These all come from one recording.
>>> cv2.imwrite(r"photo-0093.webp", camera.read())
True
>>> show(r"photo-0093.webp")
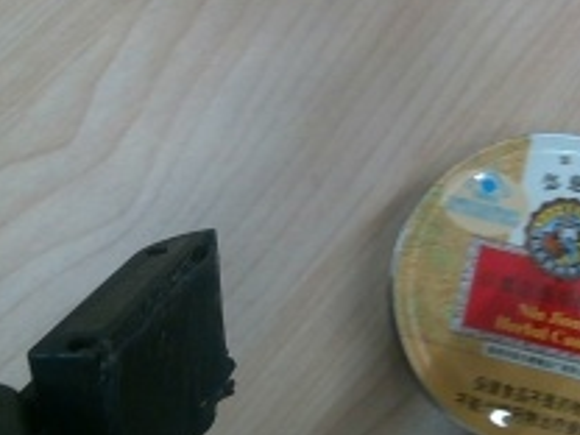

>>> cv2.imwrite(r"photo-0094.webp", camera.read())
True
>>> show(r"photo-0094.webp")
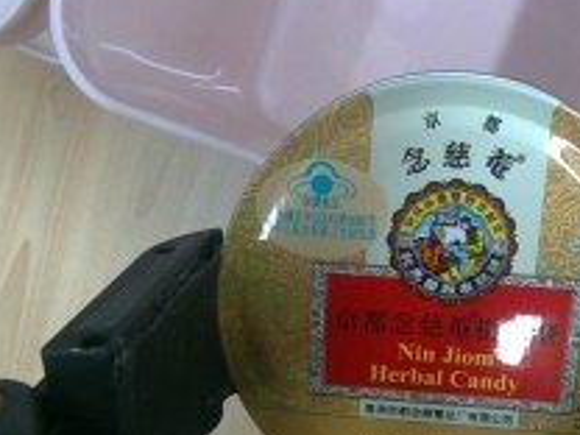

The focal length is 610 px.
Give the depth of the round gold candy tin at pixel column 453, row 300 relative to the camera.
About 3.2 inches
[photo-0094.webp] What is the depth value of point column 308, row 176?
About 3.3 inches
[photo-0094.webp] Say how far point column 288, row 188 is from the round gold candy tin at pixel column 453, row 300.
About 1.1 inches
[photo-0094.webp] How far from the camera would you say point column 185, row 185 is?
About 11.9 inches
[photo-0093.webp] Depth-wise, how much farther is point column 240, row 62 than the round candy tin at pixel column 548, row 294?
About 1.9 inches
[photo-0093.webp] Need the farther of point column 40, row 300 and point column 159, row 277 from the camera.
Point column 40, row 300
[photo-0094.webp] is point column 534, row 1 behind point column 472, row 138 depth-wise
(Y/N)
Y
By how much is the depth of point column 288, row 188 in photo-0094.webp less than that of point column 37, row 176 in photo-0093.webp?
3.5 inches
